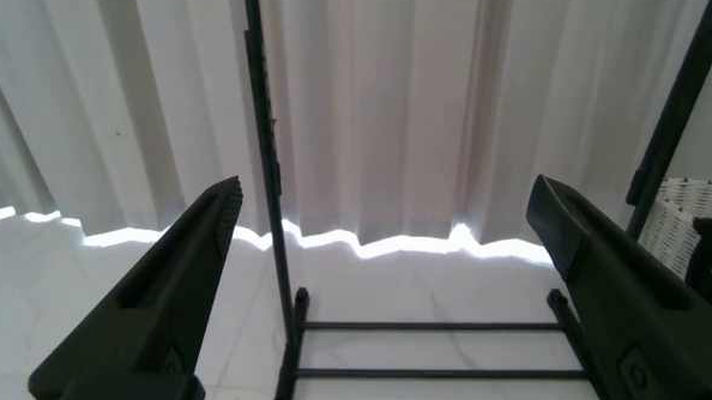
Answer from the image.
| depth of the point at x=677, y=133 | 65 cm |
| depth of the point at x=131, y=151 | 116 cm |
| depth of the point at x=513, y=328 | 102 cm |
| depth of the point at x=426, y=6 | 92 cm |
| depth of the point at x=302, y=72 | 102 cm |
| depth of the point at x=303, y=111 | 107 cm |
